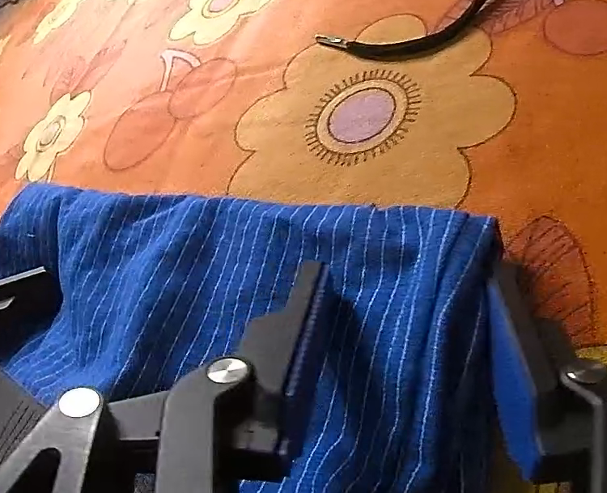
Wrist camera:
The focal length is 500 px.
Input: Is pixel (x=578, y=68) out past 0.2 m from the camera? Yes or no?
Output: No.
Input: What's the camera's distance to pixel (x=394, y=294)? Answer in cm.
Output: 12 cm.
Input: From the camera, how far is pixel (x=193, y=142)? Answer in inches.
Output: 8 in.
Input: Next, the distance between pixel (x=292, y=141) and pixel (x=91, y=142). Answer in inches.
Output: 5 in.
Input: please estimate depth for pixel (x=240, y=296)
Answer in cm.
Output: 14 cm.
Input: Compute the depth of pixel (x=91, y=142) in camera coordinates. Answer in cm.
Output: 25 cm.
